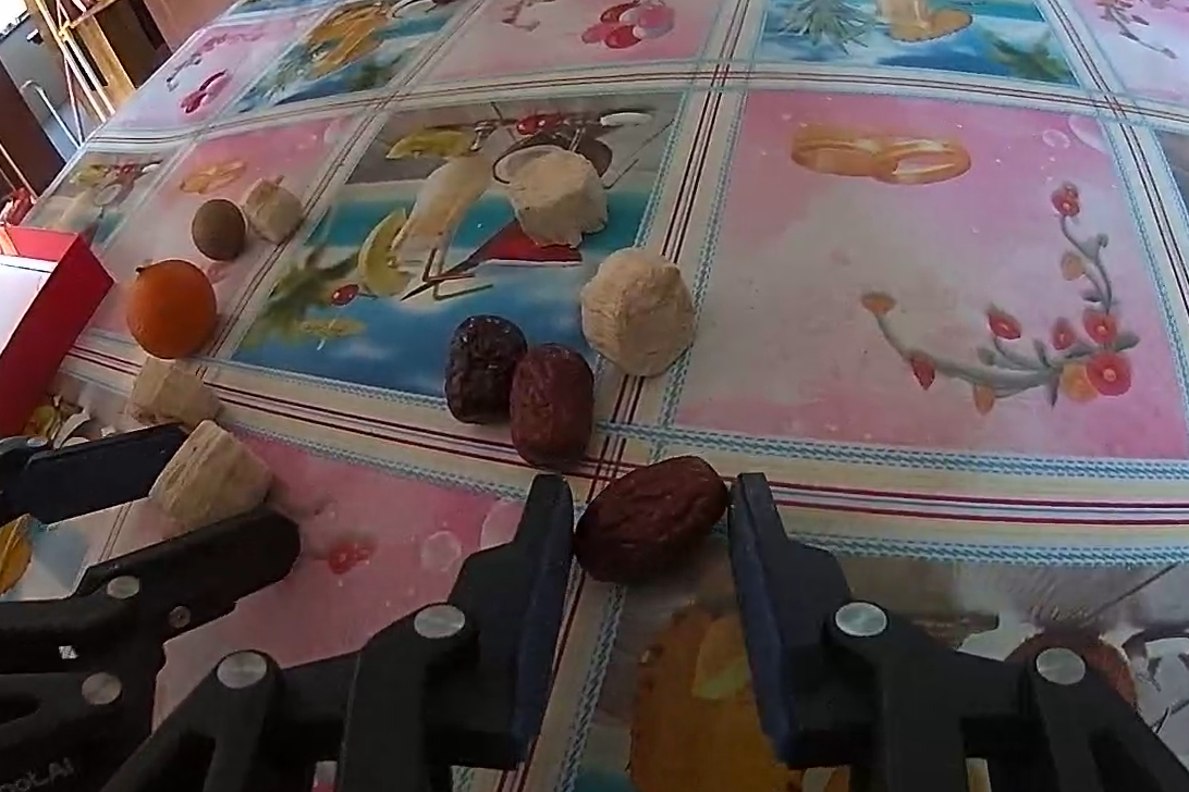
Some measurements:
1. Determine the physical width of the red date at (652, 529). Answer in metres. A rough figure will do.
The red date at (652, 529): about 0.02 m.
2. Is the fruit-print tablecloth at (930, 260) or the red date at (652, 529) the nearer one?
the red date
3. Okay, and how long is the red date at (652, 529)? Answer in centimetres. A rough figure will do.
Around 3 cm long.
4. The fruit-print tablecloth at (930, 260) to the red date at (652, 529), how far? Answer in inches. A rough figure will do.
Looks like 4 in.
